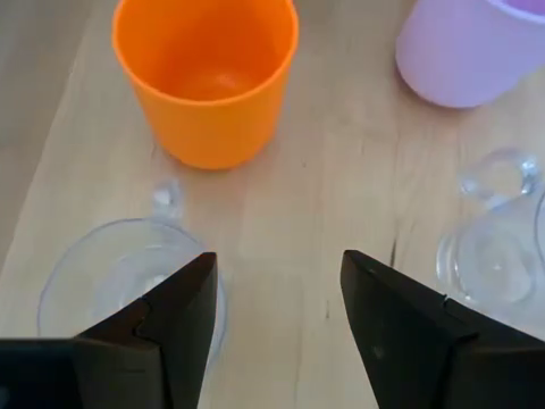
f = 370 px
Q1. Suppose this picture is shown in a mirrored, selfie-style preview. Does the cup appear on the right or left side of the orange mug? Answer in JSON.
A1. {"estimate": "left"}

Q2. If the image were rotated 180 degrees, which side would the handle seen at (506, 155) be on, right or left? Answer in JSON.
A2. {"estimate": "left"}

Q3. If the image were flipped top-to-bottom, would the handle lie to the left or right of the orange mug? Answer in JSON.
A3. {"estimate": "right"}

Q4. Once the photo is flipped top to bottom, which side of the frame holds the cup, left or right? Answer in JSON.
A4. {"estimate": "right"}

